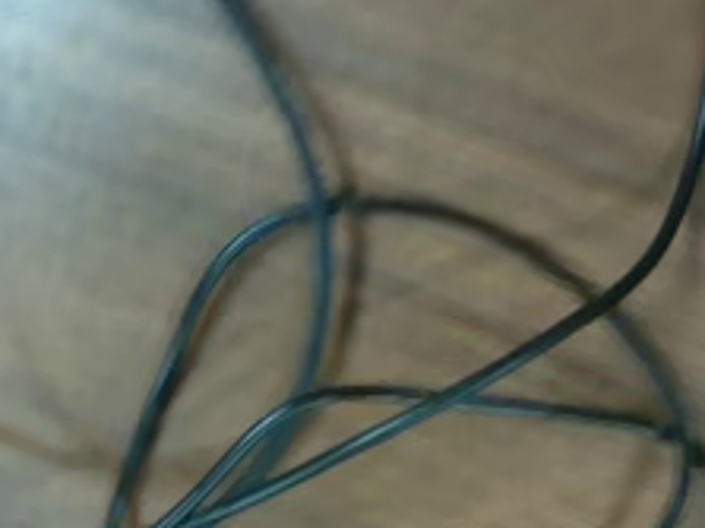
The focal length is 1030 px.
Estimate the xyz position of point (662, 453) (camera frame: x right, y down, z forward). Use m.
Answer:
(0.068, 0.042, 0.227)

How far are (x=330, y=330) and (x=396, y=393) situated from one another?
0.02 metres

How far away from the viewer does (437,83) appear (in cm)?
22.7

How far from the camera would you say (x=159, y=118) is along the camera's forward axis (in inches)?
9.47

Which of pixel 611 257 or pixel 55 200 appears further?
pixel 55 200

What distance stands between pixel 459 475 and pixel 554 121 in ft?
0.27

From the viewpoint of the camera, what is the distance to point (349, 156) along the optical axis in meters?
0.23

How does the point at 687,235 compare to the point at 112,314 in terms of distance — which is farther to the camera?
the point at 112,314

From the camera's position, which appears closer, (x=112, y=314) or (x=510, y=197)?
(x=510, y=197)

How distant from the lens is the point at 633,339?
0.23 metres

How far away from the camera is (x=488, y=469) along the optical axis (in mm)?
235

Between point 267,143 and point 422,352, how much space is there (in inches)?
2.35

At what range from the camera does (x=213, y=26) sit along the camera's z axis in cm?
23.6

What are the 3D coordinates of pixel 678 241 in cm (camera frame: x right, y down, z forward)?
(7.0, -0.5, 22.2)

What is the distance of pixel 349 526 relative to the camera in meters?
0.24

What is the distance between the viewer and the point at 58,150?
0.25 m

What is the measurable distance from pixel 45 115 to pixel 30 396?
0.07 meters

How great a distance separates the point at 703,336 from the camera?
0.22 metres

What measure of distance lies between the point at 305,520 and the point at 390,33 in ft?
0.38

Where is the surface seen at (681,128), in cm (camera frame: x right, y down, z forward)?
(7.0, -2.9, 21.9)

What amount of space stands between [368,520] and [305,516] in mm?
15
